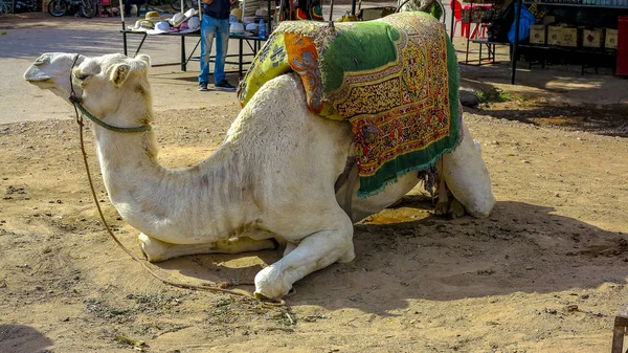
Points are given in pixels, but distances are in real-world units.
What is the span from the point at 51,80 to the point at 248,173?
1.24 m

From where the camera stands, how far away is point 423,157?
19.9ft

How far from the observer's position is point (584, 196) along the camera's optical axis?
24.2 ft

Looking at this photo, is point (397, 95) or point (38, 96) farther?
point (38, 96)

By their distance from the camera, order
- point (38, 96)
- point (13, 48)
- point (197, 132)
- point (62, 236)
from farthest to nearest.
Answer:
point (13, 48), point (38, 96), point (197, 132), point (62, 236)

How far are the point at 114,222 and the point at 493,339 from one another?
3.11 m

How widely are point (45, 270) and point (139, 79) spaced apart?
1.43m

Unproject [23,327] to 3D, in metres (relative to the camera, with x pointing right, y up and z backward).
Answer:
(-1.54, -0.80, -4.71)

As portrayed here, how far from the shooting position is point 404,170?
5918 mm

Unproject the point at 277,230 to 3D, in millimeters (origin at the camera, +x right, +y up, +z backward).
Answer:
(-217, -326, -5312)

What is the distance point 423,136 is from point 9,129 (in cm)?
557

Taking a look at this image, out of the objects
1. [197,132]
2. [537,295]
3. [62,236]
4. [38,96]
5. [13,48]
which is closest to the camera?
[537,295]

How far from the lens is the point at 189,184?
5.20 metres

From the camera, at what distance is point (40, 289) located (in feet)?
17.3

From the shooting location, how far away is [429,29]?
6.38 m

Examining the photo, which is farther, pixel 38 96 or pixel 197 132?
pixel 38 96

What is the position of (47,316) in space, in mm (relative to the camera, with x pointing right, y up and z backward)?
(-1461, -769, -4859)

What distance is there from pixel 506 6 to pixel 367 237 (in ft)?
37.8

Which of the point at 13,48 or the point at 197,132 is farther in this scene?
the point at 13,48

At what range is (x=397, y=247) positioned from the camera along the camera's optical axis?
5969mm

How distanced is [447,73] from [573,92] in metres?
8.31

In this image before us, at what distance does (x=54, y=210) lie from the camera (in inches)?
267

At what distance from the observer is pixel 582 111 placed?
1320cm
